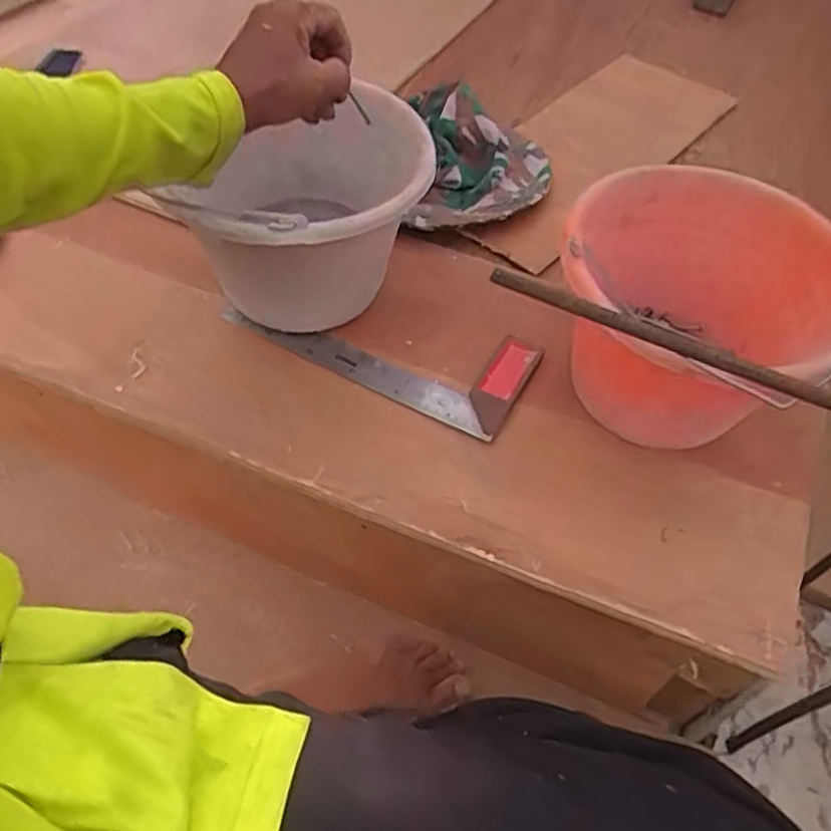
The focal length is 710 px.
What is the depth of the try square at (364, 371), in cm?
69.6
